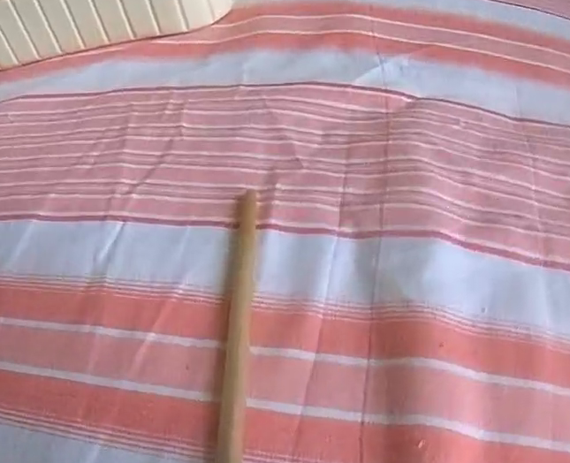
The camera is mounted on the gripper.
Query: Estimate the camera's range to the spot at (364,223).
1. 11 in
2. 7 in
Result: 2
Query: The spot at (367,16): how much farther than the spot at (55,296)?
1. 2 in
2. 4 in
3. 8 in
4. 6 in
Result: 2
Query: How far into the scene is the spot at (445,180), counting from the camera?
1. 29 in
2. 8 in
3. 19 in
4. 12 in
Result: 2
